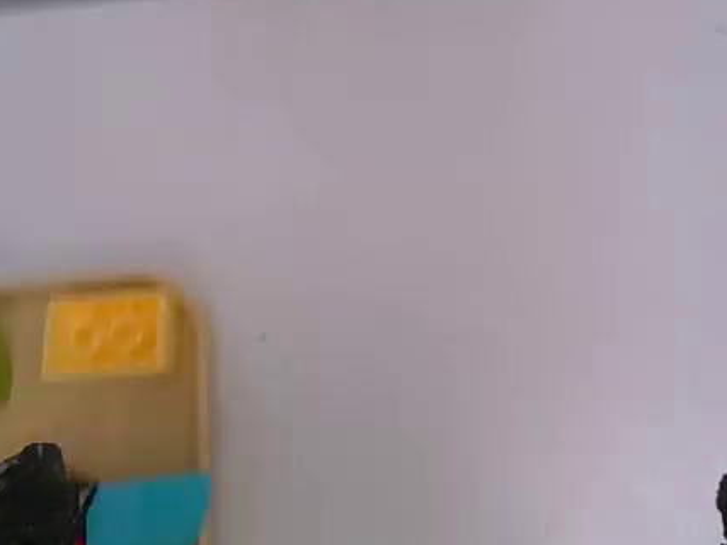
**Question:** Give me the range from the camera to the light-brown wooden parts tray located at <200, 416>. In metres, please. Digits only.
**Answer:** 0.279

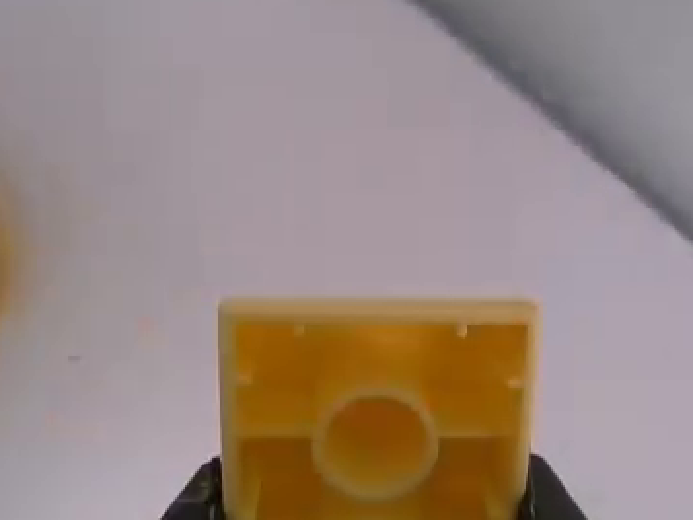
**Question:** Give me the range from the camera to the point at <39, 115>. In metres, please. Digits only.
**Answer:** 0.252

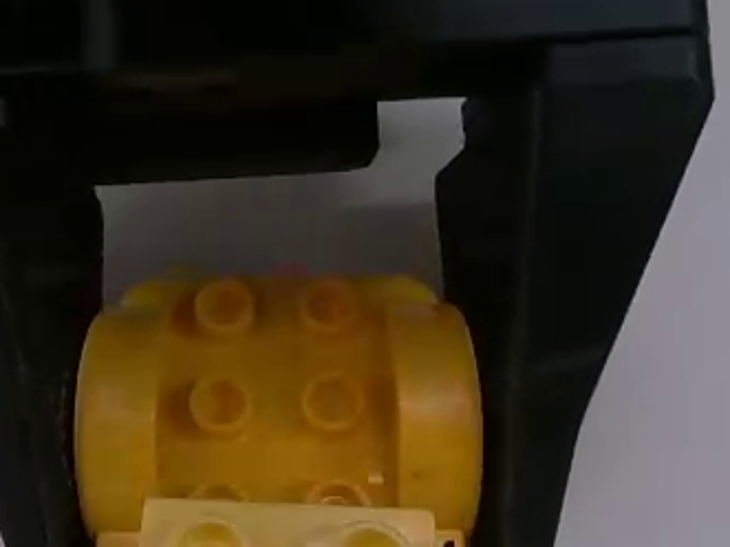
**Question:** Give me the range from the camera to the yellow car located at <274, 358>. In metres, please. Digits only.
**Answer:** 0.118

